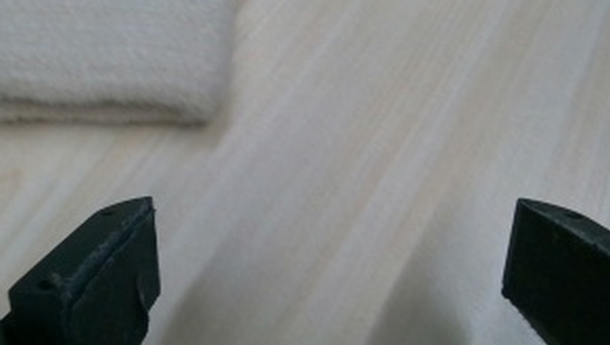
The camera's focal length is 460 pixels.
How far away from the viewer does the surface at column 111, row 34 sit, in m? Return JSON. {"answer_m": 0.130}
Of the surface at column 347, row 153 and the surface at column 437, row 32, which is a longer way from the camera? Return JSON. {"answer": "surface at column 437, row 32"}
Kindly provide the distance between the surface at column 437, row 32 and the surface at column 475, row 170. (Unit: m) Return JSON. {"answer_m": 0.054}
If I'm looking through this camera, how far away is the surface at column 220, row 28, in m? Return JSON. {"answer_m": 0.141}
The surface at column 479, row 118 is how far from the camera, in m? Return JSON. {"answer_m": 0.143}
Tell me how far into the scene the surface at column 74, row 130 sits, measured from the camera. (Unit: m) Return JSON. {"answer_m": 0.134}
